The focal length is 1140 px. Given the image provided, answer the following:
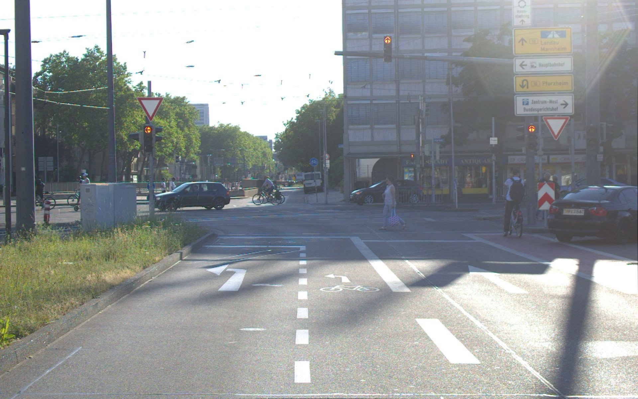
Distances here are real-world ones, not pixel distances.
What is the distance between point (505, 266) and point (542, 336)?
858 centimetres

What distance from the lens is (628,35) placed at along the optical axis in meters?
70.9

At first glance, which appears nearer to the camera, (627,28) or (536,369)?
(536,369)

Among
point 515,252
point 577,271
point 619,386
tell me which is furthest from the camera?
point 515,252

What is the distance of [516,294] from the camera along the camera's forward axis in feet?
49.6

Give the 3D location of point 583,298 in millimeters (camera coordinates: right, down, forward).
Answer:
(3497, 1338, 14966)

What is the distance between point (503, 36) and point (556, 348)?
68.5m

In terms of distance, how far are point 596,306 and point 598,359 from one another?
4337 millimetres

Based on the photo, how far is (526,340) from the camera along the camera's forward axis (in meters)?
11.0

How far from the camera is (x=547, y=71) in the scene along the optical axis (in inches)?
1412

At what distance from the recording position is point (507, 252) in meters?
23.7

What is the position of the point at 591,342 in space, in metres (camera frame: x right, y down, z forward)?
(2.61, 1.38, 10.79)

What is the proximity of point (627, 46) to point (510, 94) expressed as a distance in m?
7.74

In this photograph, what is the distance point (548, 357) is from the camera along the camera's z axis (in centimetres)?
1002

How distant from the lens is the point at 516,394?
26.8 feet

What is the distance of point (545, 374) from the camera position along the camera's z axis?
919cm

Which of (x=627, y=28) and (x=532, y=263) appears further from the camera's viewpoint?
(x=627, y=28)

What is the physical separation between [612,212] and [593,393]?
1887 centimetres

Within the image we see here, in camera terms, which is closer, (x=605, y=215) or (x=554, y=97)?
(x=605, y=215)

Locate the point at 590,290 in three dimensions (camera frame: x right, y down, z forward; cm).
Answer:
(386, 133, 1604)

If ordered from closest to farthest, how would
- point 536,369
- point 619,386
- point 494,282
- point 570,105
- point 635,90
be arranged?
point 619,386 → point 536,369 → point 494,282 → point 570,105 → point 635,90

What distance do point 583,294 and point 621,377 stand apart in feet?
21.7

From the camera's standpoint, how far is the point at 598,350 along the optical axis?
1034 cm
